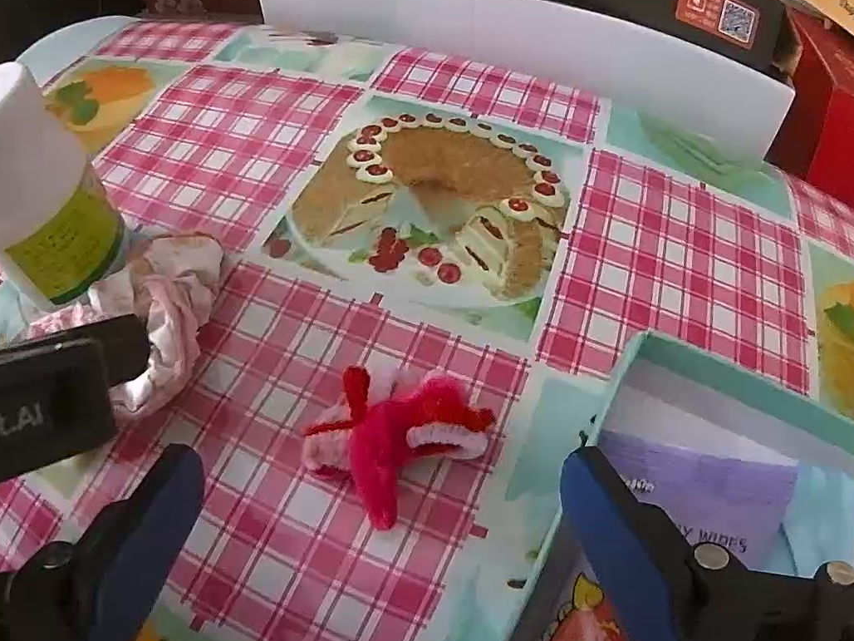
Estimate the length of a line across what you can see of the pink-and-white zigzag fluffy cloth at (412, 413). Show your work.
True span ≈ 3.9 cm
Edge pixels: (352, 481), (446, 375)
Span in pixels = sqrt((446 - 352)^2 + (481 - 375)^2) = 142 px
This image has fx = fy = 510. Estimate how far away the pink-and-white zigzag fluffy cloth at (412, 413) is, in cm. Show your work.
Depth = focal length * true span / span in pixels = 510 * 3.9 / 142 = 14.0 cm
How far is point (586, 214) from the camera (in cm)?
20.6
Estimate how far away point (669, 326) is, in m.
0.17
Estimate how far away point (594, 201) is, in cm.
21.0
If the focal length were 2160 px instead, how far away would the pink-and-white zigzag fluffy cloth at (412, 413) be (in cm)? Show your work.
Depth = focal length * true span / span in pixels = 2160 * 3.9 / 142 = 59.3 cm
